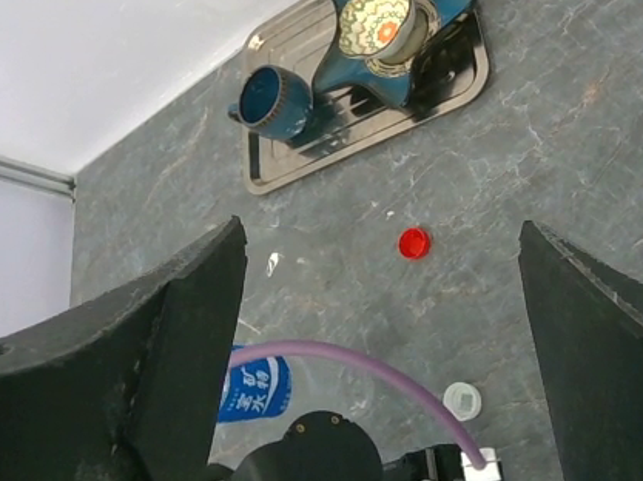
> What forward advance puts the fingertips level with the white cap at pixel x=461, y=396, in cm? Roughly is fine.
9 centimeters
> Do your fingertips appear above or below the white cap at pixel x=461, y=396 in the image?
Above
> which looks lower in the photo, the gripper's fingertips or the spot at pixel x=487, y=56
The gripper's fingertips
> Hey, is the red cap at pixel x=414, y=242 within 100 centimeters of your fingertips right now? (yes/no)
Yes
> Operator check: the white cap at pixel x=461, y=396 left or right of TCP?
Right
